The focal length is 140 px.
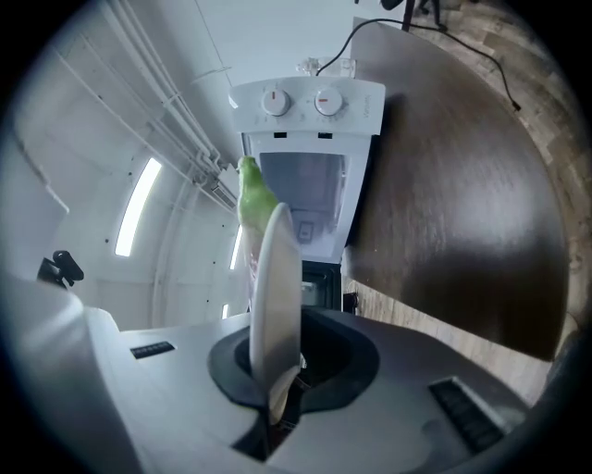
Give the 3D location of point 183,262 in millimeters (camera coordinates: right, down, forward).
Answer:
(-2405, 602, 2483)

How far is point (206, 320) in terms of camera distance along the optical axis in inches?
121.16

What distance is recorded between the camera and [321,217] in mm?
575

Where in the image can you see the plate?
(275, 297)

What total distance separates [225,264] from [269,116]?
14.330 ft

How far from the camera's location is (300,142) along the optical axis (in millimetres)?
222

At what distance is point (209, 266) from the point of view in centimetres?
326.0

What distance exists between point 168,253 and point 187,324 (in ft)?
5.89

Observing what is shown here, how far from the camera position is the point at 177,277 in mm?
2315

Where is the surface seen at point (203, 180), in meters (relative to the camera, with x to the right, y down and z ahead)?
(-1.904, -1.119, 2.474)

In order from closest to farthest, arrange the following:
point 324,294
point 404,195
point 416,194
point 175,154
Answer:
point 416,194, point 404,195, point 324,294, point 175,154

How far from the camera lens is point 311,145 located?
22.4 cm

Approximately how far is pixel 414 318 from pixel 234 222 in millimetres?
4528

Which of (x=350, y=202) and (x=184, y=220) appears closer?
(x=350, y=202)

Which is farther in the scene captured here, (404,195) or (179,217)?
(179,217)

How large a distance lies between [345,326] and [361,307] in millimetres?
2302

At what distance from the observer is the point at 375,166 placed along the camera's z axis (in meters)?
0.22

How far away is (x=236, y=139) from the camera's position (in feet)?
7.33
